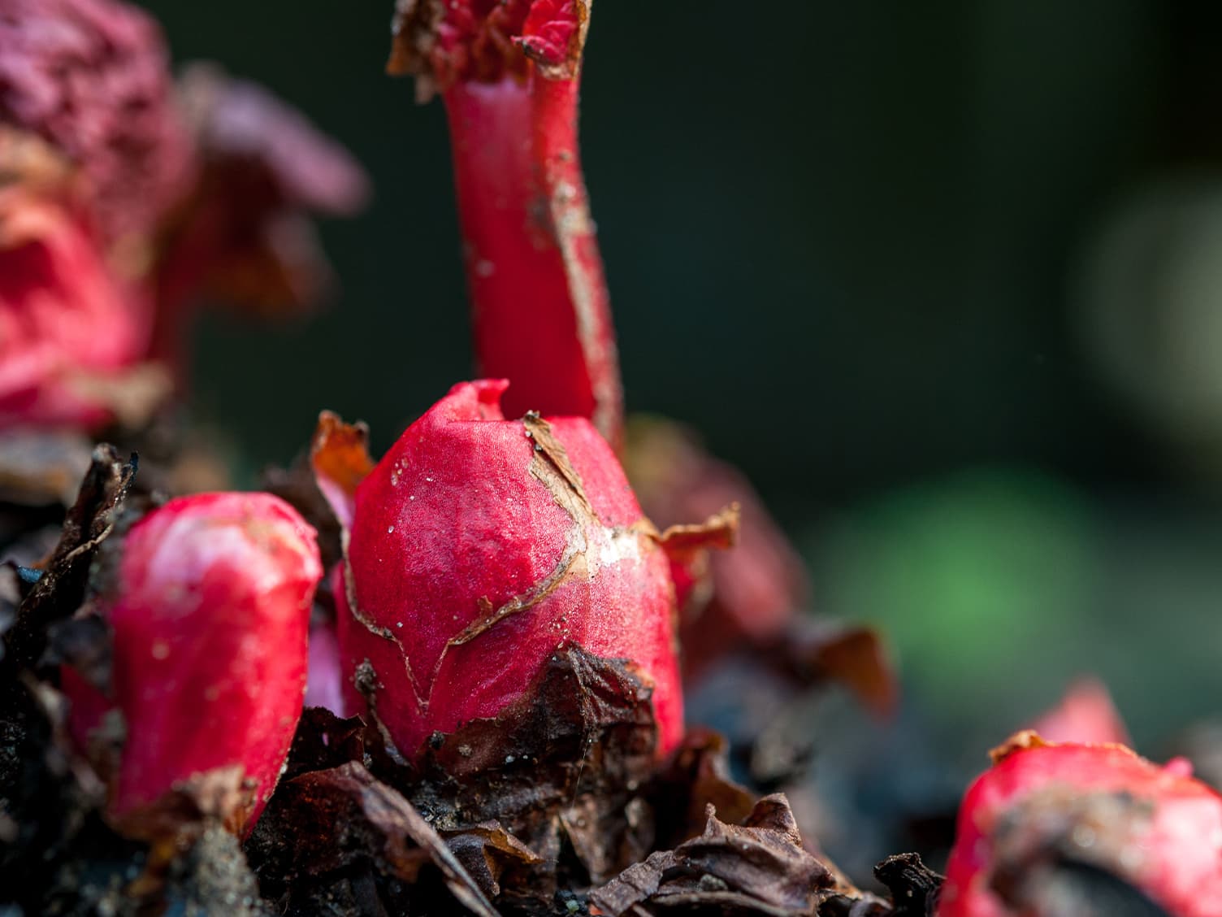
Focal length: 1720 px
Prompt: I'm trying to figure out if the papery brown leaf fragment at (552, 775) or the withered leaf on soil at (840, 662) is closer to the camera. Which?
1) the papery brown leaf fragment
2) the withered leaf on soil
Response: 1

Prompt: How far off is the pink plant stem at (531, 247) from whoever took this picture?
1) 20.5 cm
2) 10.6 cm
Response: 1

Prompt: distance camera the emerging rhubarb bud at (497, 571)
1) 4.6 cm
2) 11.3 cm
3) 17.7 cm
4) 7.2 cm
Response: 3

